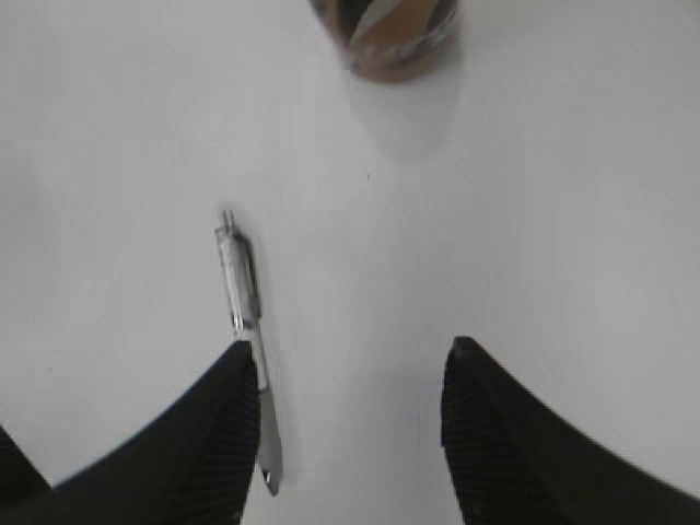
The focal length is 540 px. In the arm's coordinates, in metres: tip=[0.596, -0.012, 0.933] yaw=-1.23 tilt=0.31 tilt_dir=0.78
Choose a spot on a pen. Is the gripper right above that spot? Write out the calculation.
Pen: at (246, 329)
Going straight down, the gripper lands at: (382, 251)
Gap right in the picture ≈ -0.068 m
Gap up in the picture ≈ -0.040 m
Picture right, in the arm's axes = (cos(yaw), sin(yaw)) = (cos(-1.23), sin(-1.23)) = (0.334, -0.942)
Picture up, in the arm's axes = (-sin(yaw), cos(yaw)) = (0.942, 0.334)
Move = gap right * picture right + gap up * picture up = -0.068 * (0.334, -0.942) + (-0.040) * (0.942, 0.334) = (-0.060, 0.051) m
Goal = tip + move = (0.596, -0.012) + (-0.060, 0.051) = (0.536, 0.039) m
Length of the move = sqrt((-0.060)^2 + 0.051^2) = 0.079 m
Lined up (within 0.02 m)? 0.079 >= 0.02, so no
